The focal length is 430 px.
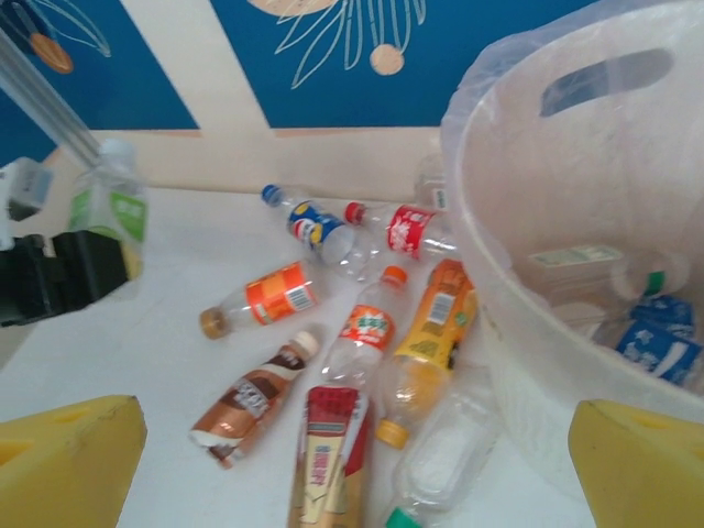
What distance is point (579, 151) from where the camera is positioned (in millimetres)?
332

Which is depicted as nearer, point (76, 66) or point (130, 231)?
point (130, 231)

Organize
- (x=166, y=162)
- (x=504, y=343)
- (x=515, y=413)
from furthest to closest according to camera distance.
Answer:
(x=166, y=162) > (x=515, y=413) > (x=504, y=343)

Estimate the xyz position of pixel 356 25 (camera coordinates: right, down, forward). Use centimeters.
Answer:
(0.7, -24.5, 44.1)

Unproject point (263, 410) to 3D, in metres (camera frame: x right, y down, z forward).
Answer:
(-0.090, 0.153, 0.449)

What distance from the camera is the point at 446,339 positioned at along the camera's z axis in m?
0.430

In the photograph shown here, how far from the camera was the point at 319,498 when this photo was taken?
36.4 centimetres

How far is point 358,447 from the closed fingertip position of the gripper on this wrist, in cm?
32.5

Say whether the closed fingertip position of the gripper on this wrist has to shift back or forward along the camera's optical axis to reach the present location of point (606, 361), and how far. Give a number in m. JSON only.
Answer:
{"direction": "forward", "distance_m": 0.056}

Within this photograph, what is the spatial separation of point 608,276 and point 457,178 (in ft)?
0.743

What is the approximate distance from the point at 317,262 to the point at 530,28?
366mm

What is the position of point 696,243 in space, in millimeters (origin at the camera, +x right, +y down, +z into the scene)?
(299, -18, 369)

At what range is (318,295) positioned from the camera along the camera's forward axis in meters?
0.536

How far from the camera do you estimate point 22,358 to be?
0.640 m

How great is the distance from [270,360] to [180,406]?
138 millimetres

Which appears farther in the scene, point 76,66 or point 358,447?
point 76,66

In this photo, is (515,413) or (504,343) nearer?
(504,343)

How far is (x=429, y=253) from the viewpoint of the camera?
1.701 ft

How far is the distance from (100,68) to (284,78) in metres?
0.293

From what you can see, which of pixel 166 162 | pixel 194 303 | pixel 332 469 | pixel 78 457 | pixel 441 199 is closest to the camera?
pixel 78 457

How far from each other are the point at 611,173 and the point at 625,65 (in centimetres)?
9.3

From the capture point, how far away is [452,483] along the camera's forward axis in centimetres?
36.1

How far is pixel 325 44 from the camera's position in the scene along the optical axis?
0.470 metres

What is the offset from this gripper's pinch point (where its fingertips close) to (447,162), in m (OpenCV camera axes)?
(0.050, -0.088, 0.136)

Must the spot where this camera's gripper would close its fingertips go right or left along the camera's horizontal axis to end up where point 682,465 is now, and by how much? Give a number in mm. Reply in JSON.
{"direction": "right", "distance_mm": 48}

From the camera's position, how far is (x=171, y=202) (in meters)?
0.772

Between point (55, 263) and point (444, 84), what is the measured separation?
0.403 meters
